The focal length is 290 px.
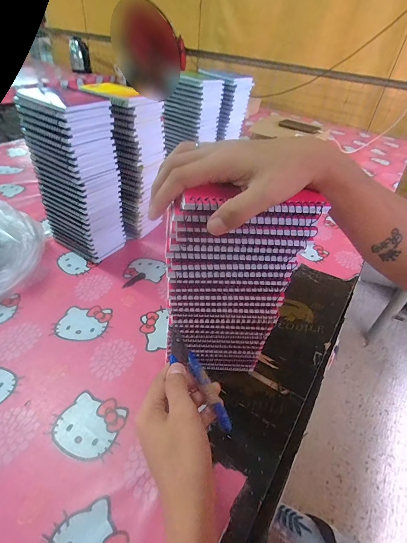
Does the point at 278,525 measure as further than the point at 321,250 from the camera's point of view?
No

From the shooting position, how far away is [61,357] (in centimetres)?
43.9

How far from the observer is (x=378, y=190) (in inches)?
11.17

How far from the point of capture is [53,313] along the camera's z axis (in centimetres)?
49.9

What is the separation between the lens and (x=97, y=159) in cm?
50.2

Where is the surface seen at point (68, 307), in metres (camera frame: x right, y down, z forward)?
(-0.239, 0.063, 0.513)

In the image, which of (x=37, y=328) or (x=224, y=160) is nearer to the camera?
(x=224, y=160)

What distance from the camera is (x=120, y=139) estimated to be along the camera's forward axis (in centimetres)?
55.2

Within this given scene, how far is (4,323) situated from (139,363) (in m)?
0.24

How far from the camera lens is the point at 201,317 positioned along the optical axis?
35.1 centimetres

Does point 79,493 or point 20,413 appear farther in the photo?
point 20,413

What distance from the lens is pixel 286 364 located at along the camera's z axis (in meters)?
0.46

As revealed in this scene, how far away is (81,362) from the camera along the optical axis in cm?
43.4

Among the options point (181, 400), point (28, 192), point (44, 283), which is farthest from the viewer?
point (28, 192)

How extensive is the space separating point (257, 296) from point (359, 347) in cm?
163.5

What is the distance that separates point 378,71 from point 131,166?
1.79 meters

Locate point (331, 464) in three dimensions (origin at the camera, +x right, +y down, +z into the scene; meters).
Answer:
(0.522, 0.790, 1.185)

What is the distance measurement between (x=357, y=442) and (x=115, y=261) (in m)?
1.32

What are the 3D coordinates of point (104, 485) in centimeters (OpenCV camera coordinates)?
(-11.1, 24.0, 32.4)

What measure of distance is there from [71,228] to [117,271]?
0.409 feet

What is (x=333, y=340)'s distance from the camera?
1.644 ft

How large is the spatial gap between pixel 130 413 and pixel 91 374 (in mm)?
87

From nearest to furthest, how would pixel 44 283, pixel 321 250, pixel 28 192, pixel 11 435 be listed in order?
1. pixel 11 435
2. pixel 44 283
3. pixel 321 250
4. pixel 28 192
